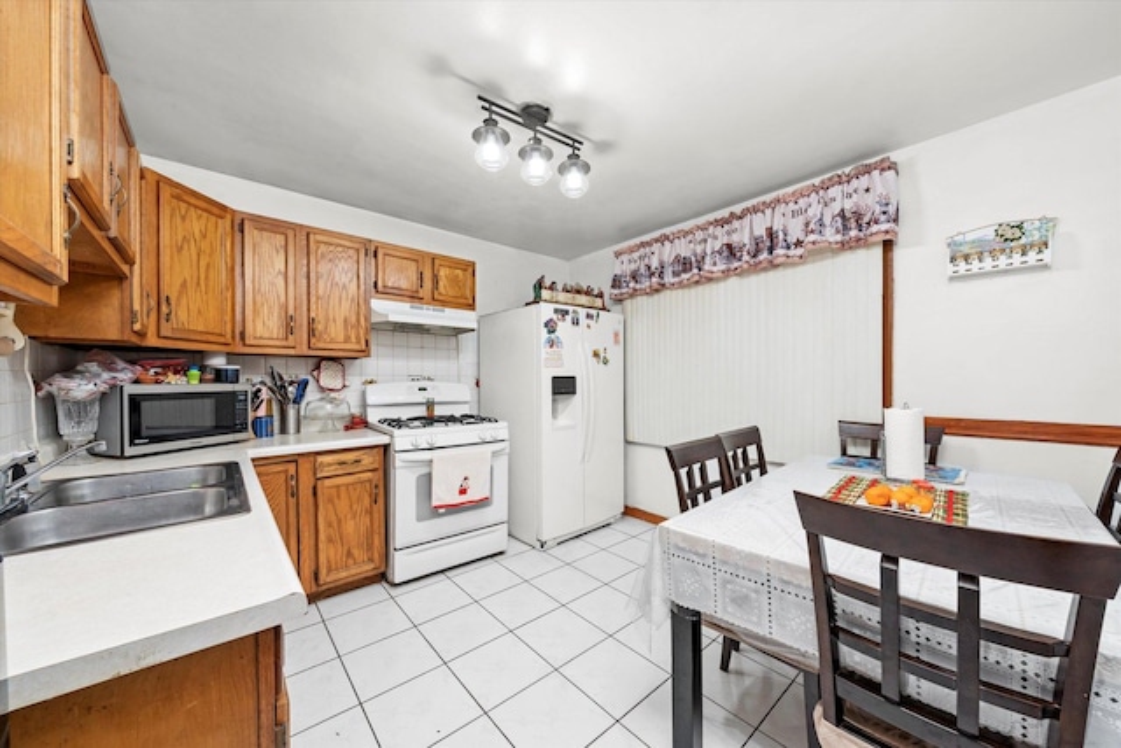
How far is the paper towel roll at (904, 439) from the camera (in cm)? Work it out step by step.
Opposite edges: (903, 407), (905, 481)
Actual size ≈ 27.6 cm
Size in the image = √((905 − 903)² + (481 − 407)²) = 74 px
Focal length ≈ 430 px
Distance = focal length × actual size / size in the image = 430 × 27.6 / 74 = 160.4 cm
